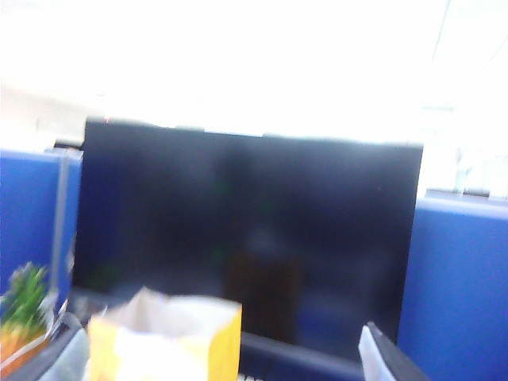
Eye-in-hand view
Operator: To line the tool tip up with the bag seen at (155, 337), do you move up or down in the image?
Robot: Looks like down.
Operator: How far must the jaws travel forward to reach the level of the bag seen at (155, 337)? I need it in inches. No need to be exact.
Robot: About 7 inches, forward only.
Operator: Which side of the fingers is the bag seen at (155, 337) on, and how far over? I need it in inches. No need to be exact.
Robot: That's 4 inches left.
